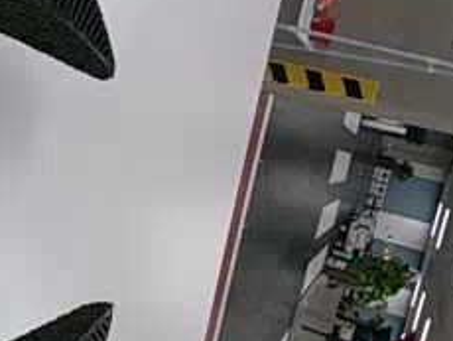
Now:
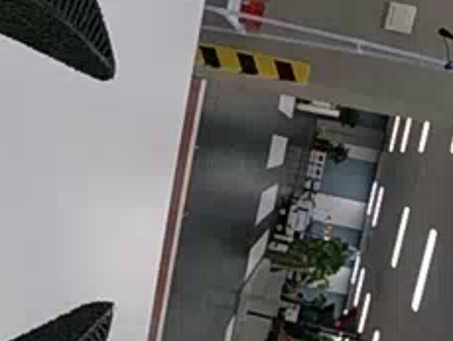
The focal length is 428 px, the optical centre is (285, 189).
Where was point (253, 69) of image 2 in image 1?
[320, 86]
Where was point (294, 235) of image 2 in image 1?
[353, 252]
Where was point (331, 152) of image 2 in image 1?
[396, 170]
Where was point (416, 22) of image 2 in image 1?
out of view
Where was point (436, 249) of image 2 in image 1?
out of view
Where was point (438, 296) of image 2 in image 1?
out of view
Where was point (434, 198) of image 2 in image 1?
out of view
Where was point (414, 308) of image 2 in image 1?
out of view
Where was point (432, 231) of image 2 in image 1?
out of view
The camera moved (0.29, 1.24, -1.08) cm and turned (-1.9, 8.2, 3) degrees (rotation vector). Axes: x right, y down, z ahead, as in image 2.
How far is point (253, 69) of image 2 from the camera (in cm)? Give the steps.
In image 1: (320, 86)
Lens distortion: small
Corrected for the turn = (320, 86) rotated by (1.9, -8.2, -3) degrees = (253, 71)
Parallax in y = 71 - 69 = 2 px, too small to triangulate
Depth by eye ≈ 207.1 cm
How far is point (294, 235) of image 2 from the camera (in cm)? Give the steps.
In image 1: (353, 252)
Lens distortion: small
Corrected for the turn = (353, 252) rotated by (1.9, -8.2, -3) degrees = (294, 235)
Parallax in x = 294 - 294 = 0 px, too small to triangulate
Depth by eye ≈ 960.1 cm
